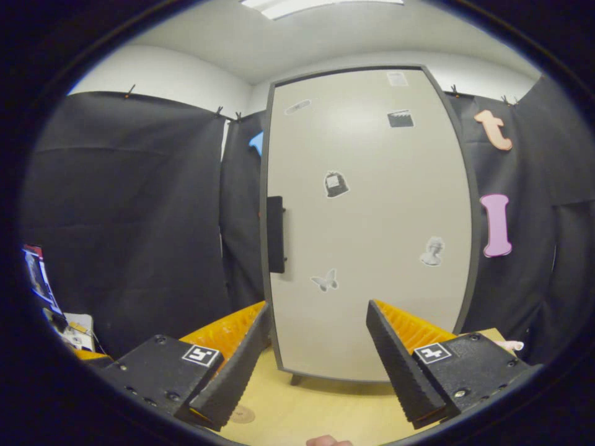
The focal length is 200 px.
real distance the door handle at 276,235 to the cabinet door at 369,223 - 16.5 cm
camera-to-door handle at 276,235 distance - 35.8 cm
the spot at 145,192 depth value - 92.9 cm
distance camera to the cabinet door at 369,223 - 31.7 cm
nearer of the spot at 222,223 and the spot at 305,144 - the spot at 305,144
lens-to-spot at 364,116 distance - 31.9 cm
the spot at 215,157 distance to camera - 120.5 cm
